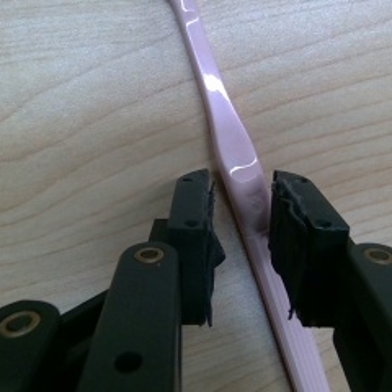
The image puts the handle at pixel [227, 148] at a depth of 0.107 metres.
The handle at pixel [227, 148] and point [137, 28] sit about 0.042 metres from each other.
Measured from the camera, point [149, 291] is 0.062 metres away.
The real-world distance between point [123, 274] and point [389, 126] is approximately 0.097 metres.
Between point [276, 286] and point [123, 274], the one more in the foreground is point [123, 274].
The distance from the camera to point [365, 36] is 0.107 metres.
